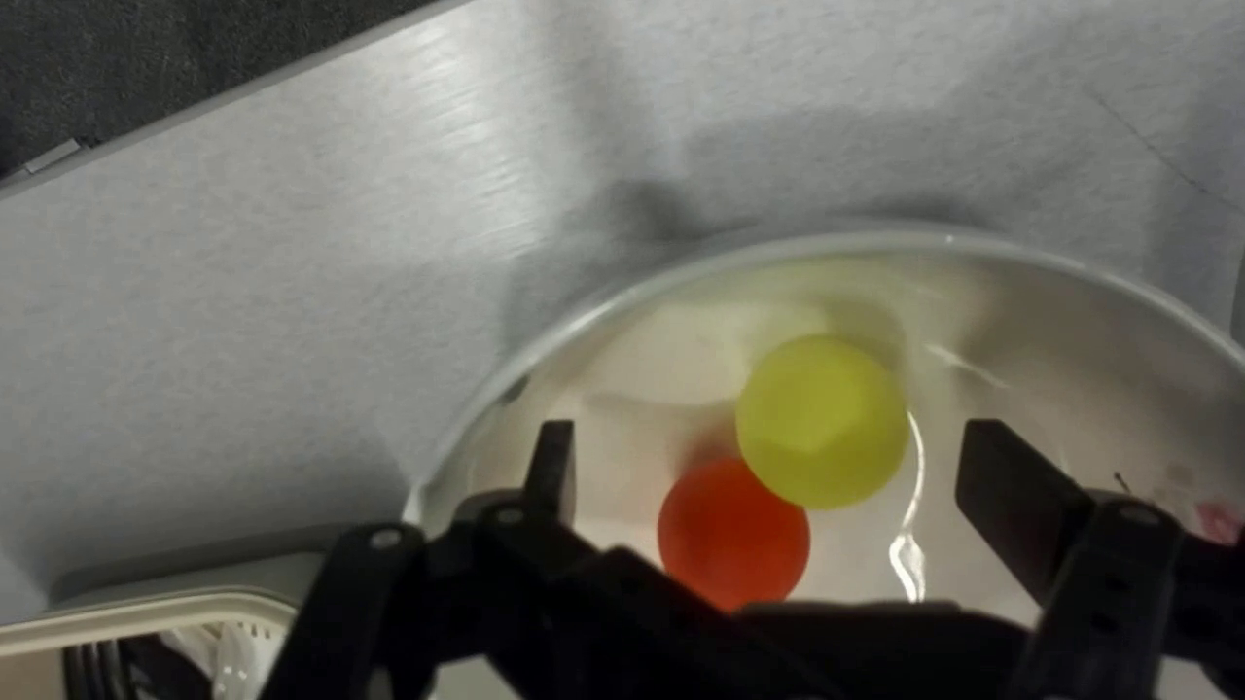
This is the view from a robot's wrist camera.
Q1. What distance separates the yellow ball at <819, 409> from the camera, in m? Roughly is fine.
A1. 0.18 metres

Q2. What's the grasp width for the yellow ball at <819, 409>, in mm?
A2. 42 millimetres

